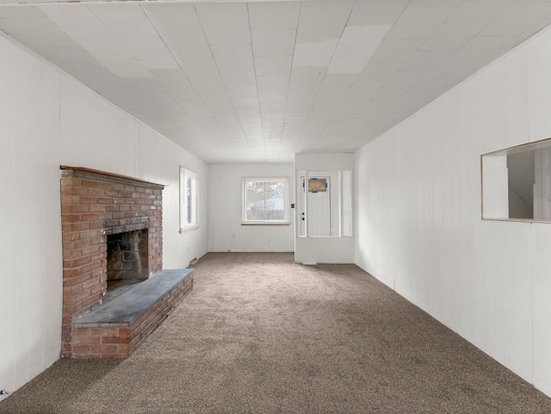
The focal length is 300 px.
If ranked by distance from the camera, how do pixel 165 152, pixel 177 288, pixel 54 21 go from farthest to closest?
1. pixel 165 152
2. pixel 177 288
3. pixel 54 21

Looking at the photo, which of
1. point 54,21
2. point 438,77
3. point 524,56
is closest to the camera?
point 54,21

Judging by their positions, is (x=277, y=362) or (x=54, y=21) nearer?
(x=54, y=21)

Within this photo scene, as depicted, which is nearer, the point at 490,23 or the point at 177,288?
the point at 490,23

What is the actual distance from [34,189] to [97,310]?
1.22 metres

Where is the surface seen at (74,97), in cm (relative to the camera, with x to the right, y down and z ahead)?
(-183, -99, 263)

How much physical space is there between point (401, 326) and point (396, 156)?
2.37 metres

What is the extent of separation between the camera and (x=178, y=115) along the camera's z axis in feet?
12.4

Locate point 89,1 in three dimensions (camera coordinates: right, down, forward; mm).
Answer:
(-1005, -1108, 1572)

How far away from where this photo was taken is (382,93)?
3.13 meters

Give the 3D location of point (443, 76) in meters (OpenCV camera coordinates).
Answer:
(1.48, -1.15, 2.71)

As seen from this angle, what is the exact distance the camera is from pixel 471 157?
9.20ft

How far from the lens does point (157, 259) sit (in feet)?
13.9

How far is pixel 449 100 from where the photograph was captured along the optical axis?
121 inches

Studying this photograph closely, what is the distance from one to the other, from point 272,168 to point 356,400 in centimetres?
677

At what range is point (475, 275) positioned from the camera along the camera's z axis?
2759 mm

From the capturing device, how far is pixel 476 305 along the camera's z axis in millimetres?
2751

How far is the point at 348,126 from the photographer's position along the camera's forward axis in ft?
14.5

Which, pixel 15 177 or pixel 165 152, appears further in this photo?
pixel 165 152

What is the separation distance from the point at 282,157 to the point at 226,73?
4.68 m

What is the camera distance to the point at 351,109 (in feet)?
11.9

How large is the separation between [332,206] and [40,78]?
689cm

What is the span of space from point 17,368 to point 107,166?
1.98 meters
